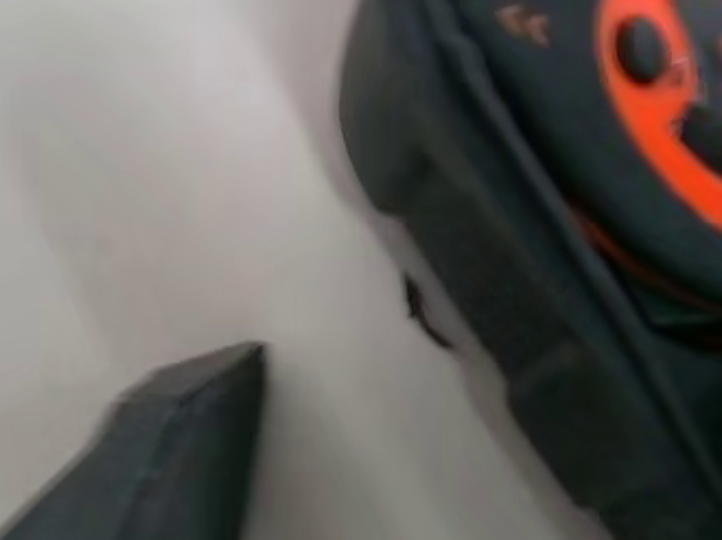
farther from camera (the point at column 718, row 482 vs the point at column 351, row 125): point at column 351, row 125
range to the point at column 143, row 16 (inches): 4.7
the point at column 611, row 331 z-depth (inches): 3.4
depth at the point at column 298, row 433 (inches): 4.0
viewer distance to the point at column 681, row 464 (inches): 3.3
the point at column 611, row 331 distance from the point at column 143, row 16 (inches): 2.9
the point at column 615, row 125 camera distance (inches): 3.8
